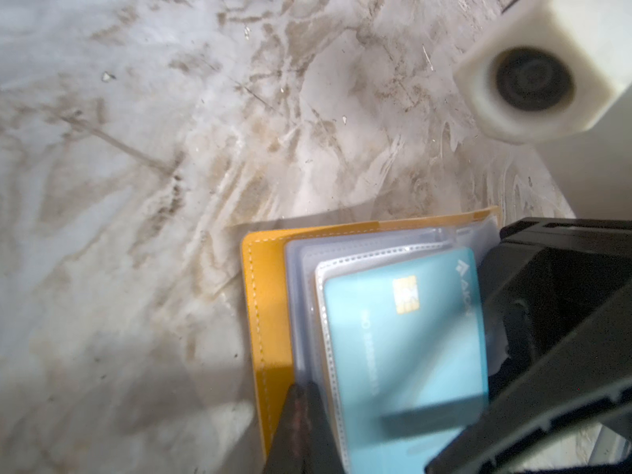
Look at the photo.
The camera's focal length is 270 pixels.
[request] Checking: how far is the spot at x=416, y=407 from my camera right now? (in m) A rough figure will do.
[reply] Approx. 0.09 m.
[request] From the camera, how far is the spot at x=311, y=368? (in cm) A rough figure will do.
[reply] Approx. 9 cm.
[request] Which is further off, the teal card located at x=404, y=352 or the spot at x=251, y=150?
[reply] The spot at x=251, y=150.
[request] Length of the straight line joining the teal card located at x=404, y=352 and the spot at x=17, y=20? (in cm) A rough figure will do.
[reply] Approx. 15 cm.
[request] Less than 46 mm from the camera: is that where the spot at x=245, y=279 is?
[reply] No.
